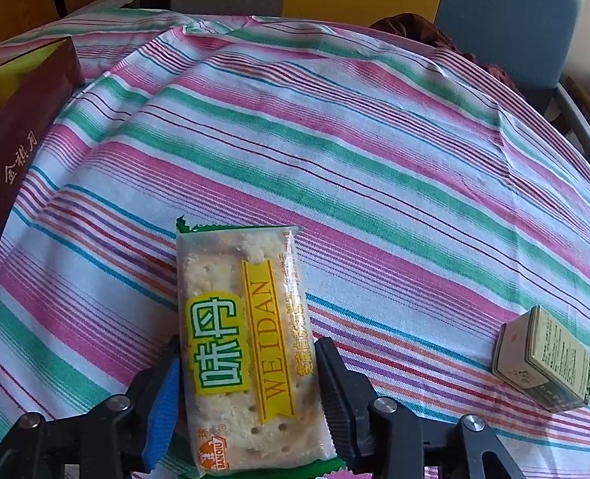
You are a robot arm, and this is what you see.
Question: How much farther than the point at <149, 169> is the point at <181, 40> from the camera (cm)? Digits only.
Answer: 9.7

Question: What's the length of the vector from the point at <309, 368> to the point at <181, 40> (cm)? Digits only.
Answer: 31.7

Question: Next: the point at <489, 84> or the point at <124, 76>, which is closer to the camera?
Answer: point at <124, 76>

